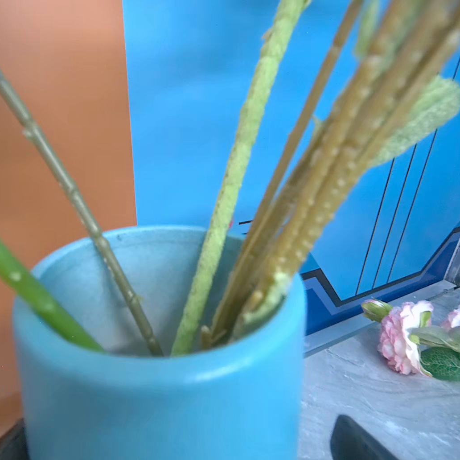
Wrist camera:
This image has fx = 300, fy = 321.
1. how much further does the gripper need to advance to be level with the pink peony located at (397, 348)
A rough figure will do.
Roughly 182 mm.
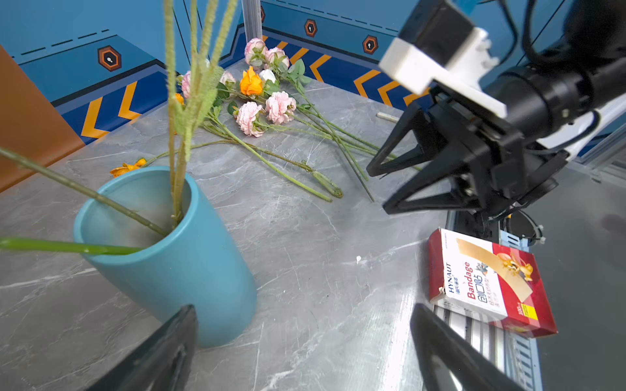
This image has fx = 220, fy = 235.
2. how much further does the gripper need to advance to be level with the vase
A rough figure will do.
Roughly 48 mm.
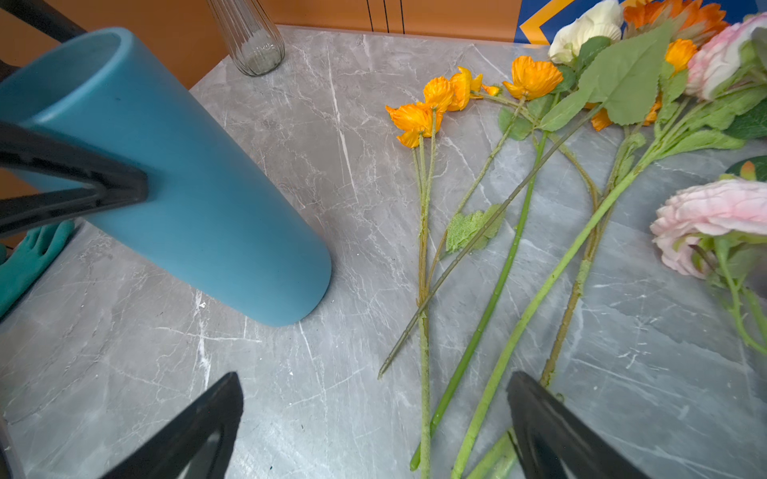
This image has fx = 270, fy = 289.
3. how much further does the gripper need to advance to be level with the orange bloom located at (536, 77)
A rough figure will do.
Roughly 274 mm.
